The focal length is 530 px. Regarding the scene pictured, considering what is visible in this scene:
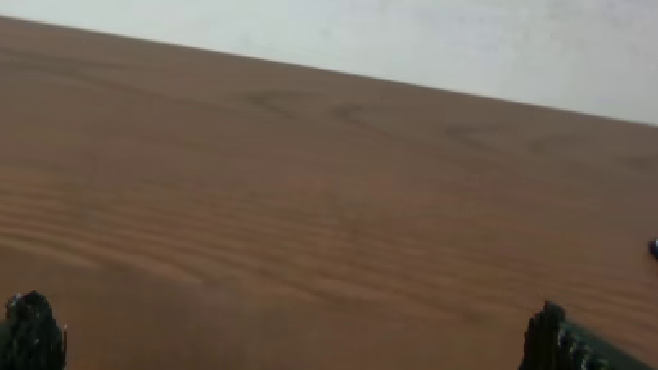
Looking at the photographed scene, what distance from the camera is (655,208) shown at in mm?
502

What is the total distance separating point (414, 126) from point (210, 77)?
21.5 cm

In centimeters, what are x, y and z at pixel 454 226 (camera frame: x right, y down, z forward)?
(9.4, 3.1, 41.4)

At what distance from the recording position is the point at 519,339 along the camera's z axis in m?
0.334

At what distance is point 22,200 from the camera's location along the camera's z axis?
33.8 cm

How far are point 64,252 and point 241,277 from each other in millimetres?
107

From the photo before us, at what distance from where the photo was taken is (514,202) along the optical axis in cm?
46.0

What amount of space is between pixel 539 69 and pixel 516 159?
161 millimetres

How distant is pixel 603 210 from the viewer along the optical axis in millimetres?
480

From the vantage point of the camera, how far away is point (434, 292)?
35.2cm

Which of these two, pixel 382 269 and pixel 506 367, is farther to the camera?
pixel 382 269

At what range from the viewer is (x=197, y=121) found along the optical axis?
0.464 meters

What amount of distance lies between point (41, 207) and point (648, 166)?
571 millimetres

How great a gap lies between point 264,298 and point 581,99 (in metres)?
0.506

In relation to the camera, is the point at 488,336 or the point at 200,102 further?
the point at 200,102

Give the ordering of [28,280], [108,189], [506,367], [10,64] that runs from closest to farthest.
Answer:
[28,280]
[506,367]
[108,189]
[10,64]

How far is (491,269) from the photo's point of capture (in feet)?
1.257

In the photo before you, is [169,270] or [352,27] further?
[352,27]

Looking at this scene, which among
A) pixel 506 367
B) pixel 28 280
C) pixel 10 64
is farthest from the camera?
pixel 10 64

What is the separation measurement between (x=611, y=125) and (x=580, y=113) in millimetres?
36

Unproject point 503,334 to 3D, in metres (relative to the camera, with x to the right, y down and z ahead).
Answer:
(0.105, 0.090, 0.335)

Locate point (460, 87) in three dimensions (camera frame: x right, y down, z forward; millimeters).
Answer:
(154, -116, 635)

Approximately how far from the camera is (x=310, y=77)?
588 mm
